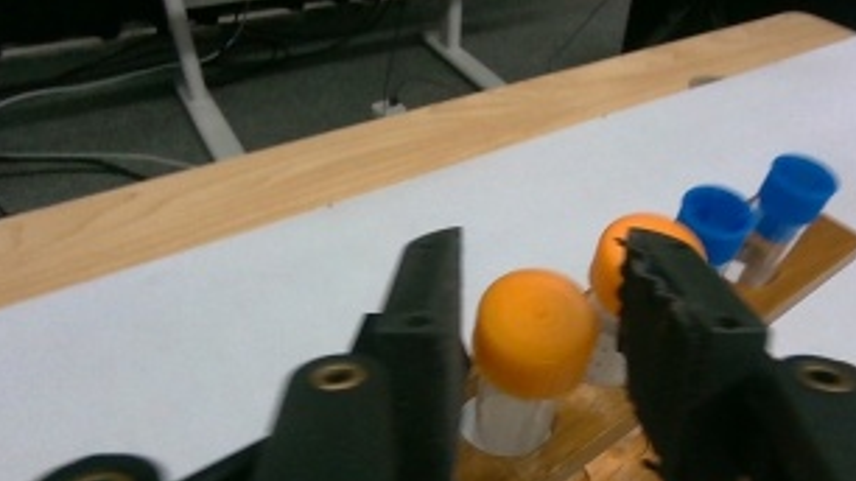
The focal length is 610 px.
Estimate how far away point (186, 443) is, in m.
0.211
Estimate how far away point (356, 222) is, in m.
0.309
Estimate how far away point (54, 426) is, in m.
0.212
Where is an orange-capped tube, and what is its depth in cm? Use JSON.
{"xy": [611, 250], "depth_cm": 10.4}
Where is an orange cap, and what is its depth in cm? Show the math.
Pixel: (538, 322)
Edge pixels: (519, 396), (550, 271)
Size in the image = √((550 - 519)² + (396 - 271)²) = 129 px
True size ≈ 2.0 cm
Distance from the camera = focal length · true size / size in the image = 610 · 2.0 / 129 = 9.5 cm
